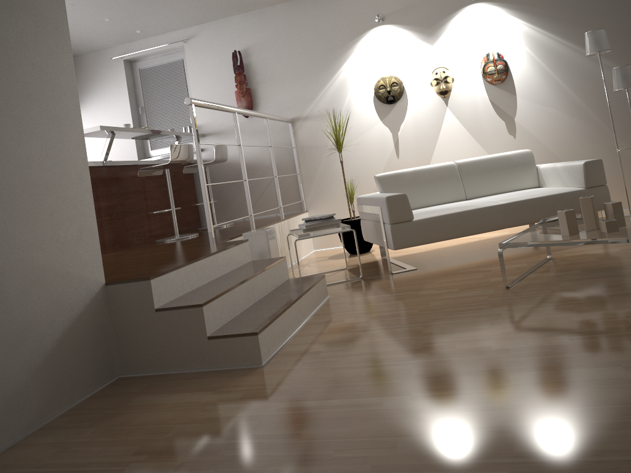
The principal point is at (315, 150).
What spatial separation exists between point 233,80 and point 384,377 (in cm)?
468

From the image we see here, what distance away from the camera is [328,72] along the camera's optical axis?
5.94m

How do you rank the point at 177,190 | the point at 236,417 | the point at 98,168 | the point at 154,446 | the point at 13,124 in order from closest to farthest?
the point at 154,446
the point at 236,417
the point at 13,124
the point at 98,168
the point at 177,190

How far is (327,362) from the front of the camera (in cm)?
231

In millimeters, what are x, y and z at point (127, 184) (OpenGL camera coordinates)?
(-1758, -320, -5040)

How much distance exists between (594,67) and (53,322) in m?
5.06

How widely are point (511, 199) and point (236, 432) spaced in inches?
116

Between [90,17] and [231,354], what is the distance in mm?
4324

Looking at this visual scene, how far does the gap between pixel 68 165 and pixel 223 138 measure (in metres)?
3.76

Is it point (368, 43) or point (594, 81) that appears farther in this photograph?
point (368, 43)

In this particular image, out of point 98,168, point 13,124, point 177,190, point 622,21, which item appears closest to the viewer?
point 13,124

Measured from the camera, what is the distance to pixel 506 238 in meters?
4.73

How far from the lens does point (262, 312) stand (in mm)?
2767

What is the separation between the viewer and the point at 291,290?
3.22 meters

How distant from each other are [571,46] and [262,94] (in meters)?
3.26

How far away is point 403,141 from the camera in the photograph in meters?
5.72

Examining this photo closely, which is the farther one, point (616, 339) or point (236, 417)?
point (616, 339)

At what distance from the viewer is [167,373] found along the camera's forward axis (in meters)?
2.51

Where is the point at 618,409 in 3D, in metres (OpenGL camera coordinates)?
(0.85, -0.73, -1.52)

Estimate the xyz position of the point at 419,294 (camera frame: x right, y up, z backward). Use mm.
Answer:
(626, -862, -3233)

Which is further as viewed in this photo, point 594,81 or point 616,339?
point 594,81

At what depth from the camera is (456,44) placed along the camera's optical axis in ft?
18.3

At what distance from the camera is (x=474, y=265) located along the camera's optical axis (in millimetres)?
3807
